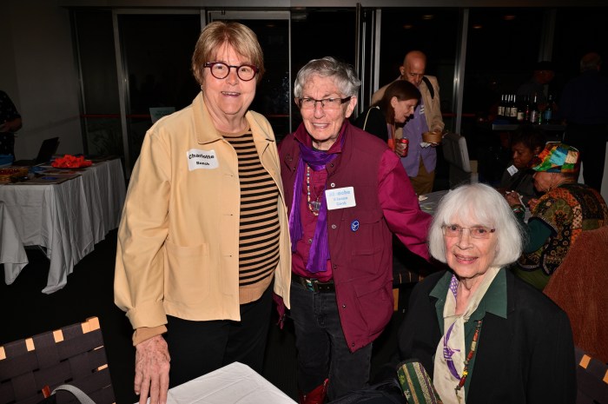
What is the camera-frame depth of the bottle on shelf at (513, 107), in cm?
627.0
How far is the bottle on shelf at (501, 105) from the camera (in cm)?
646.9
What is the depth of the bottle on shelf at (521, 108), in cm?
630.5
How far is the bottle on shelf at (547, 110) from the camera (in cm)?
625.4
